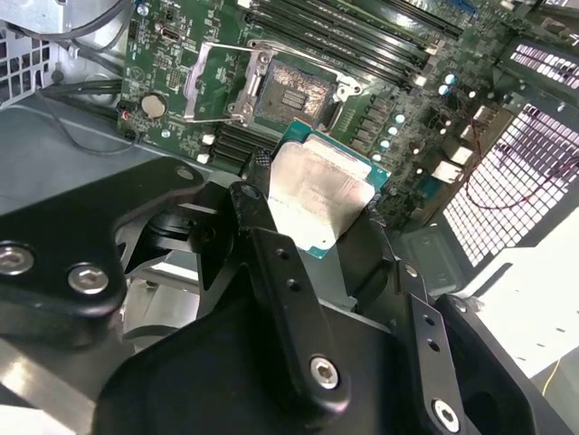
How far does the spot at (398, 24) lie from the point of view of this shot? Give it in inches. The spot at (398, 24) lies at roughly 10.8 in from the camera.
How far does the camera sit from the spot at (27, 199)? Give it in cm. Seen from the camera, the spot at (27, 199) lies at a depth of 23.4 cm.
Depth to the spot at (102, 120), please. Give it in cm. Seen from the camera, the spot at (102, 120) lies at a depth of 34.0 cm.
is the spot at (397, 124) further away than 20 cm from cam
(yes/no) Yes.
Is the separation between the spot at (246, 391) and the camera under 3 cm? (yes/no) No.
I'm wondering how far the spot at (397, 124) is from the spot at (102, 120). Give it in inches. The segment joining the spot at (102, 120) and the spot at (397, 124) has a length of 10.8 in.
